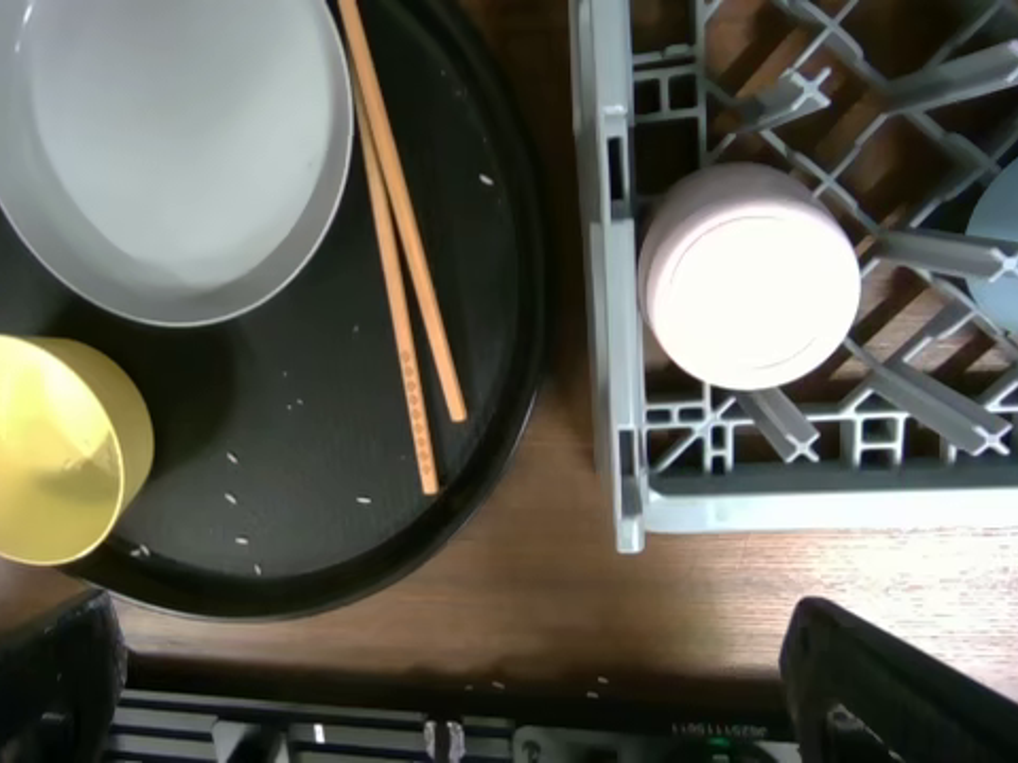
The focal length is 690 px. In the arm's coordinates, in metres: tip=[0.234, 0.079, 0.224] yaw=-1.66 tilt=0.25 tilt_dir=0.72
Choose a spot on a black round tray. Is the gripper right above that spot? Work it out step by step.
Black round tray: at (285, 475)
Spot straight below the gripper: (536, 335)
Offset right in the picture: about -0.128 m
Offset up in the picture: about -0.082 m
Picture right, in the arm's axes = (cos(yaw), sin(yaw)) = (cos(-1.66), sin(-1.66)) = (-0.089, -0.996)
Picture up, in the arm's axes = (-sin(yaw), cos(yaw)) = (0.996, -0.089)
Move = offset right * picture right + offset up * picture up = -0.128 * (-0.089, -0.996) + (-0.082) * (0.996, -0.089) = (-0.070, 0.135) m
Target = tip + move = (0.234, 0.079) + (-0.070, 0.135) = (0.164, 0.214) m
Length of the move = sqrt((-0.070)^2 + 0.135^2) = 0.152 m
Lined up (within 0.02 m)? 0.152 >= 0.02, so no
